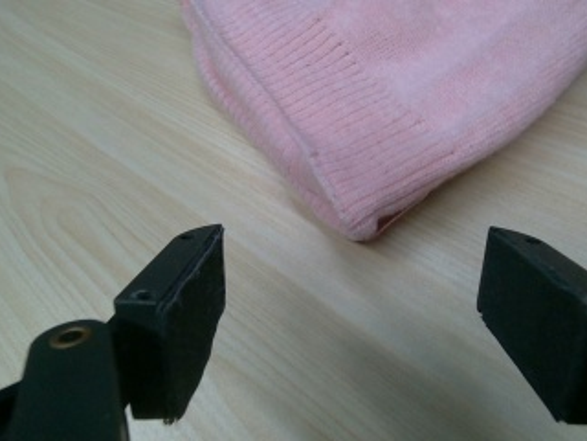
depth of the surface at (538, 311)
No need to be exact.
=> 3 in
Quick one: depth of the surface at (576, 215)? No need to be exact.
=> 5 in
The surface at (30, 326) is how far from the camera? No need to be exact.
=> 7 in
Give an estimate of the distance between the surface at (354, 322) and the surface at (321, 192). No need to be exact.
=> 2 in
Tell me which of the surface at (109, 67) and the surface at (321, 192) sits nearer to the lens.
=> the surface at (321, 192)
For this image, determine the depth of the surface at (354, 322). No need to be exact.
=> 5 in
